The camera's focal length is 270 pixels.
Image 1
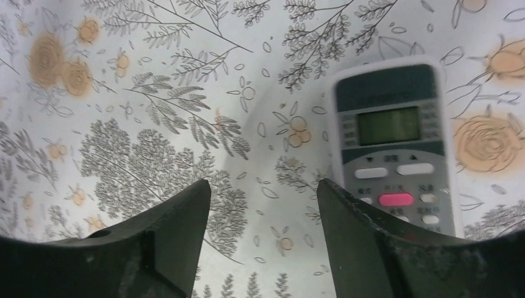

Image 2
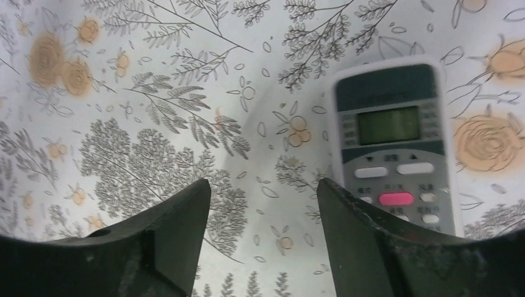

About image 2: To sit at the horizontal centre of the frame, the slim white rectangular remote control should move left.
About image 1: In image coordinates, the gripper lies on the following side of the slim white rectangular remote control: left.
